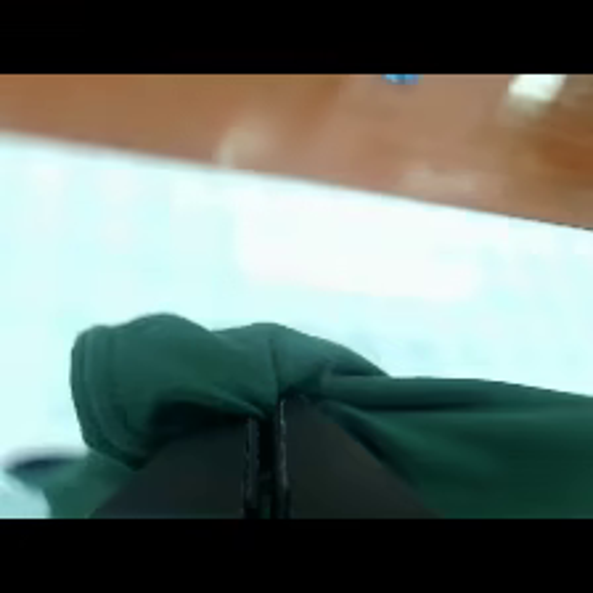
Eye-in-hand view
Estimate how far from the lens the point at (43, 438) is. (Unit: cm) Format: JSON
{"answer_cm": 54.0}
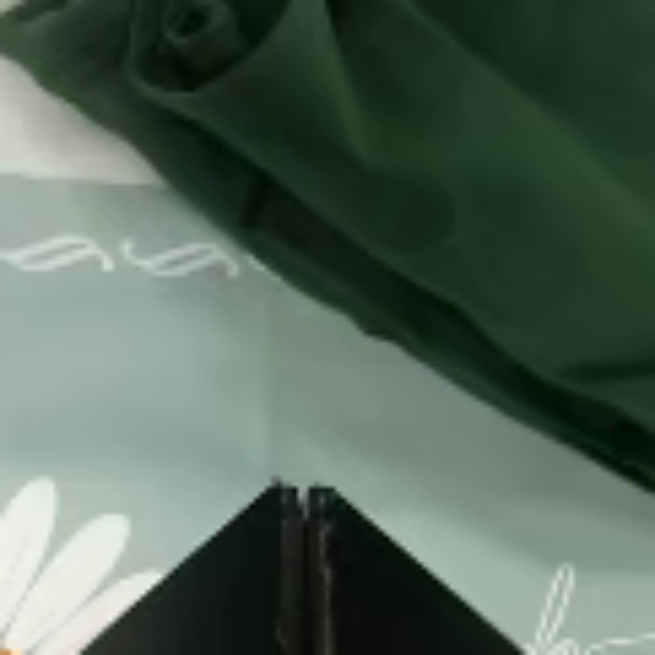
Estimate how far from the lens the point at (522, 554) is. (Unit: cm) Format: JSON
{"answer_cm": 39.2}
